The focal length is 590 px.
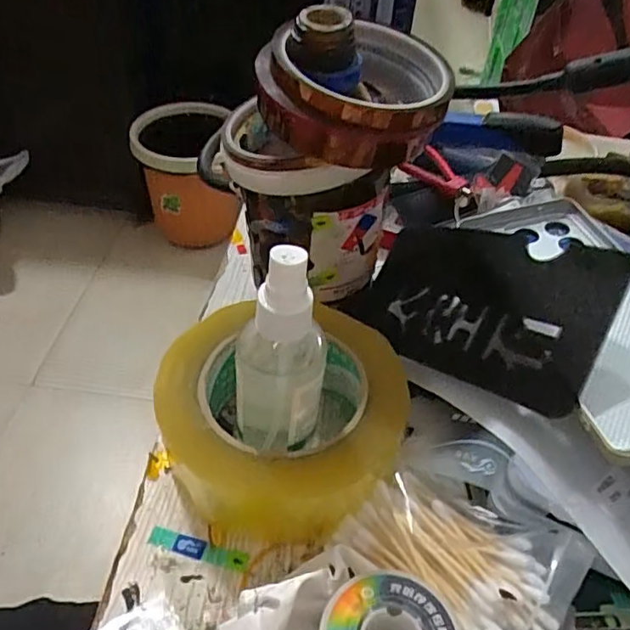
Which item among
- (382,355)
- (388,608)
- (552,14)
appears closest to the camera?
(388,608)

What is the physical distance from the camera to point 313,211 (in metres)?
0.31

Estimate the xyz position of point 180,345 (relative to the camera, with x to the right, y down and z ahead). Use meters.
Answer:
(-0.070, 0.016, 0.309)

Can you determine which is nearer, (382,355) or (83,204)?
(382,355)

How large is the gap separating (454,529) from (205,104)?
139.5 cm

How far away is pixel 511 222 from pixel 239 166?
16.7cm

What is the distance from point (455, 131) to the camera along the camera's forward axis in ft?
1.65

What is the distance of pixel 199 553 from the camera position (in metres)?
0.28

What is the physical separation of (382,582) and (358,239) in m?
0.18

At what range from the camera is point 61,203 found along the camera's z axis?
57.90 inches

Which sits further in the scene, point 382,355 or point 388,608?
point 382,355

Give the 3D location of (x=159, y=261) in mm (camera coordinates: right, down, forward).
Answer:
(-406, -139, 1543)

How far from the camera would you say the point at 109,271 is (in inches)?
58.32

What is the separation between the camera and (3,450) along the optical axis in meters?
1.04

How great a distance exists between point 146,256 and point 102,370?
0.33m

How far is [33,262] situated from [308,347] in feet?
4.34

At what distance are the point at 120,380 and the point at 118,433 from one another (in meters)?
0.29

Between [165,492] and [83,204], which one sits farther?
[83,204]

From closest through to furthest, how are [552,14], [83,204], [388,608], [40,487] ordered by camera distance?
[388,608], [552,14], [40,487], [83,204]

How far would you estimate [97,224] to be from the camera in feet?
4.91

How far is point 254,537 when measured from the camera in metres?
0.28

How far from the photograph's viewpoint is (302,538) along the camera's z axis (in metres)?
0.29

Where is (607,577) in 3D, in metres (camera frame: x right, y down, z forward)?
(0.131, 0.117, 0.262)
